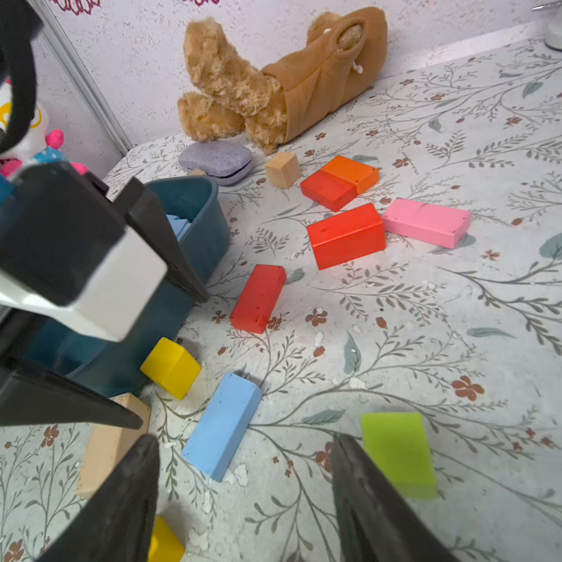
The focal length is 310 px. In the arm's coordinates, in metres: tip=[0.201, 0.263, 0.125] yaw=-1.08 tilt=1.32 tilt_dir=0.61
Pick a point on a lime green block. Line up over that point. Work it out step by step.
Lime green block: pixel (394, 434)
Where the gripper would land: (337, 534)
Offset right in the picture: about 0.042 m
Offset up in the picture: about 0.031 m
Picture right, in the arm's axes = (cos(yaw), sin(yaw)) = (cos(-1.08), sin(-1.08)) = (0.471, -0.882)
Picture up, in the arm's axes = (-sin(yaw), cos(yaw)) = (0.882, 0.471)
Move = offset right * picture right + offset up * picture up = 0.042 * (0.471, -0.882) + 0.031 * (0.882, 0.471) = (0.047, -0.022) m
Goal = tip + move = (0.201, 0.263) + (0.047, -0.022) = (0.248, 0.241) m
Distance to move = sqrt(0.047^2 + (-0.022)^2) = 0.052 m
Lined up to begin with (within 0.02 m)? 0.052 >= 0.02, so no
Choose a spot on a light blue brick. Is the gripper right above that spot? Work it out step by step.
Light blue brick: pixel (216, 438)
Where the gripper would land: (337, 534)
Offset right in the picture: about -0.065 m
Offset up in the picture: about 0.048 m
Picture right, in the arm's axes = (cos(yaw), sin(yaw)) = (cos(-1.08), sin(-1.08)) = (0.471, -0.882)
Picture up, in the arm's axes = (-sin(yaw), cos(yaw)) = (0.882, 0.471)
Move = offset right * picture right + offset up * picture up = -0.065 * (0.471, -0.882) + 0.048 * (0.882, 0.471) = (0.012, 0.080) m
Goal = tip + move = (0.201, 0.263) + (0.012, 0.080) = (0.213, 0.343) m
Distance to move = sqrt(0.012^2 + 0.080^2) = 0.081 m
Lined up (within 0.02 m)? 0.081 >= 0.02, so no
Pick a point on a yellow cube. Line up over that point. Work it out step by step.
Yellow cube: pixel (169, 366)
Where the gripper would land: (337, 534)
Offset right in the picture: about -0.101 m
Offset up in the picture: about 0.098 m
Picture right, in the arm's axes = (cos(yaw), sin(yaw)) = (cos(-1.08), sin(-1.08)) = (0.471, -0.882)
Picture up, in the arm's axes = (-sin(yaw), cos(yaw)) = (0.882, 0.471)
Move = offset right * picture right + offset up * picture up = -0.101 * (0.471, -0.882) + 0.098 * (0.882, 0.471) = (0.039, 0.135) m
Goal = tip + move = (0.201, 0.263) + (0.039, 0.135) = (0.240, 0.398) m
Distance to move = sqrt(0.039^2 + 0.135^2) = 0.141 m
Lined up to begin with (within 0.02 m)? 0.141 >= 0.02, so no
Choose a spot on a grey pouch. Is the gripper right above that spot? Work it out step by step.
Grey pouch: pixel (222, 158)
Where the gripper would land: (337, 534)
Offset right in the picture: about -0.067 m
Offset up in the picture: about 0.384 m
Picture right, in the arm's axes = (cos(yaw), sin(yaw)) = (cos(-1.08), sin(-1.08)) = (0.471, -0.882)
Picture up, in the arm's axes = (-sin(yaw), cos(yaw)) = (0.882, 0.471)
Move = offset right * picture right + offset up * picture up = -0.067 * (0.471, -0.882) + 0.384 * (0.882, 0.471) = (0.307, 0.240) m
Goal = tip + move = (0.201, 0.263) + (0.307, 0.240) = (0.508, 0.503) m
Distance to move = sqrt(0.307^2 + 0.240^2) = 0.390 m
Lined up (within 0.02 m)? 0.390 >= 0.02, so no
